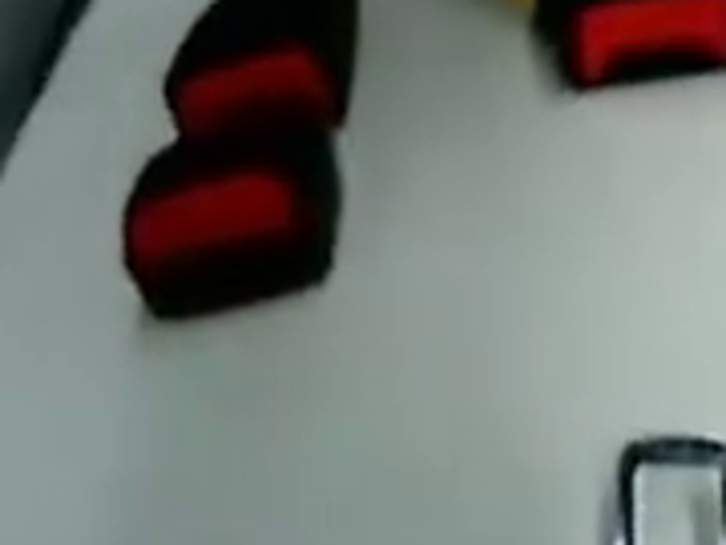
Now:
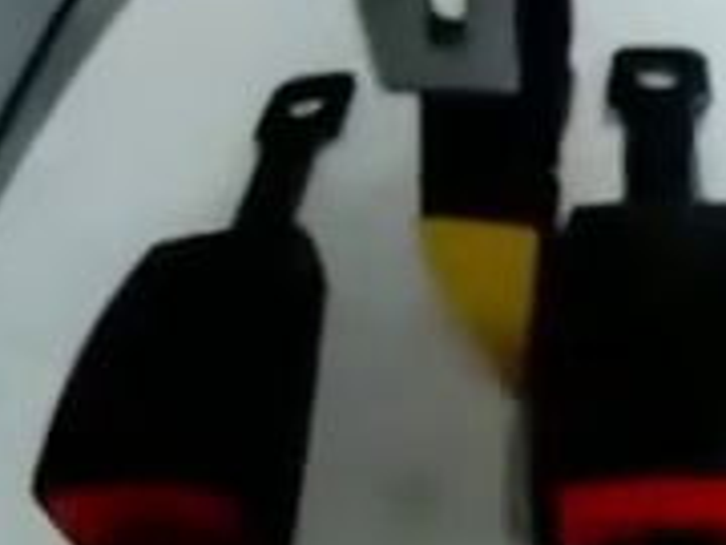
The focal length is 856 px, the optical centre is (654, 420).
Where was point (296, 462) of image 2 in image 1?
[353, 66]
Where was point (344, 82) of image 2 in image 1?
out of view
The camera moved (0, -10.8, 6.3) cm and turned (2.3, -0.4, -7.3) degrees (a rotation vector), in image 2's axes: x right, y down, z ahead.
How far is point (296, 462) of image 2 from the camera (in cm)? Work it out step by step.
Same point in image 1: (353, 66)
Lens distortion: too large to triangulate
Depth ≈ 15.6 cm
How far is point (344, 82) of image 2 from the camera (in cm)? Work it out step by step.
Same point in image 1: out of view, so can't triangulate
Depth ≈ 23.0 cm
